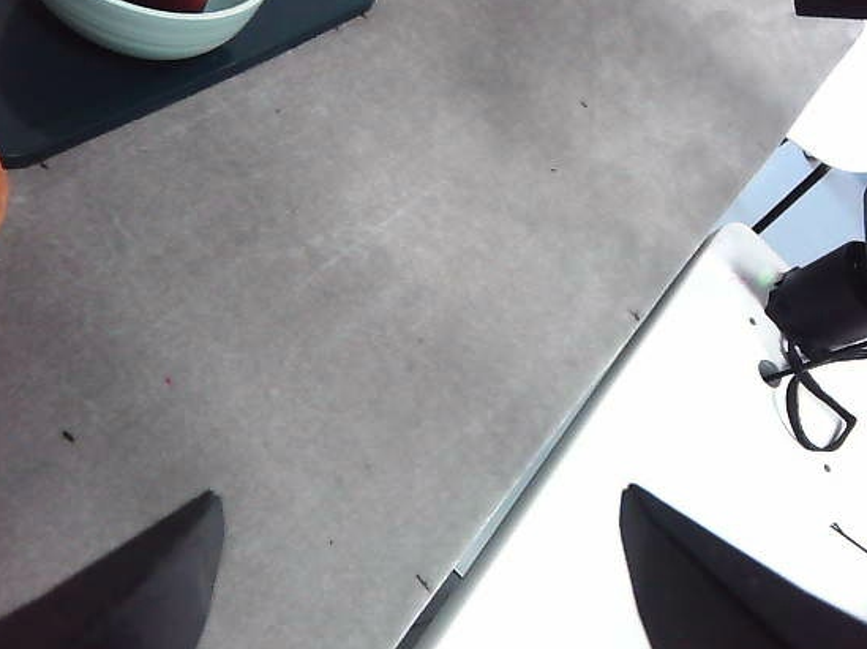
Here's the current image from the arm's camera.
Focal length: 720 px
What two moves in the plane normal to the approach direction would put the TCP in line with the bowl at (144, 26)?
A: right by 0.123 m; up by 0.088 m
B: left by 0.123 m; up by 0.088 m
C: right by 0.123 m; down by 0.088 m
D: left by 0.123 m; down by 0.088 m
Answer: B
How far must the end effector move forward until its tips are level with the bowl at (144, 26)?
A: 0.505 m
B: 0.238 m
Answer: B
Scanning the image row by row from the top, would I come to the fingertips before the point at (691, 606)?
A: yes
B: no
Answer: A
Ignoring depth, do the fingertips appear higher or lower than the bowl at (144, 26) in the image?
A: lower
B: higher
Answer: A
